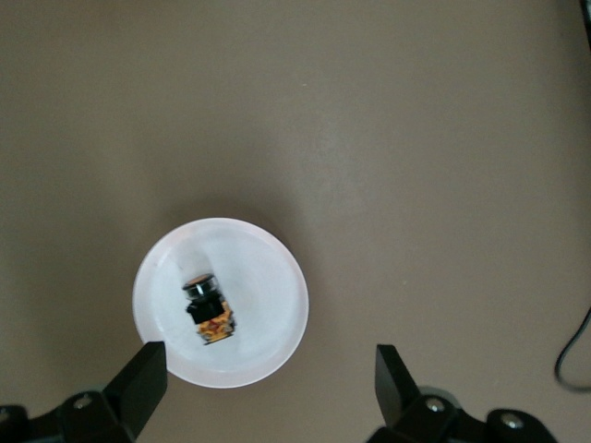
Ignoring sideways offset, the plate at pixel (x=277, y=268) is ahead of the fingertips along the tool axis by 22 cm.
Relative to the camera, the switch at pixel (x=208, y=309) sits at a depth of 36 cm.
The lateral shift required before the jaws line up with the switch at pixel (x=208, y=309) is 8 cm to the left.
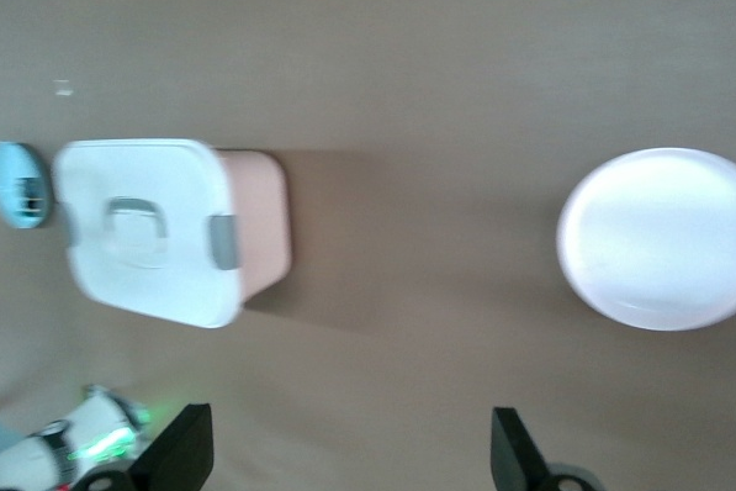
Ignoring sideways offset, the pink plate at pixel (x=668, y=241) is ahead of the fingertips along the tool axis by 31 cm.
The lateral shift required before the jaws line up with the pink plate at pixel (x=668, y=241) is 29 cm to the right.
